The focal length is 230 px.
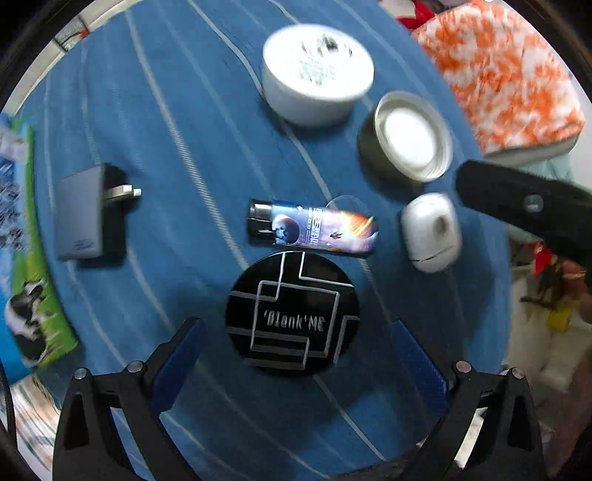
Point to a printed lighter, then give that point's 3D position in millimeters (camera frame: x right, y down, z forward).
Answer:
[315,226], at (9, -13, 116)

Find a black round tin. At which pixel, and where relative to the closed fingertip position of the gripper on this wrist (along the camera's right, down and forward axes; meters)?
(292,315), offset (-0.003, 0.001, -0.007)

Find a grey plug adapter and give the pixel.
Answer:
(89, 215)

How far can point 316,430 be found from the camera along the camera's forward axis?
137mm

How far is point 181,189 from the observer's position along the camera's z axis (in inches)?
4.41

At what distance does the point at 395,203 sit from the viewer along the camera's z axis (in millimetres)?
130

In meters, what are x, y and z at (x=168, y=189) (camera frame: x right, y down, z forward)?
(-0.074, -0.035, 0.111)

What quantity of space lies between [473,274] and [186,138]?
230mm

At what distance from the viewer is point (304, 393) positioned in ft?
0.434

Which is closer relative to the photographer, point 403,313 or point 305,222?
point 305,222

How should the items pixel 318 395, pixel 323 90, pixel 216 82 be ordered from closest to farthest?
pixel 323 90, pixel 216 82, pixel 318 395

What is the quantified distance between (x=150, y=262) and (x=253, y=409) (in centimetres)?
11.8

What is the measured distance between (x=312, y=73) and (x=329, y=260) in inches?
3.95

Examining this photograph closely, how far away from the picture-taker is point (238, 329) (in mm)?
119

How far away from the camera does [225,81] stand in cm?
10.9

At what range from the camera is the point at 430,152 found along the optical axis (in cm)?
11.2

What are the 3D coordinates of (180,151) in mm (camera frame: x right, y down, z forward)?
(-68, -58, 110)

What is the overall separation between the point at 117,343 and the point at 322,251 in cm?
15.4

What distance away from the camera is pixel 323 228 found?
117 mm

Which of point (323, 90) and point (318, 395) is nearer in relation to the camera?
point (323, 90)
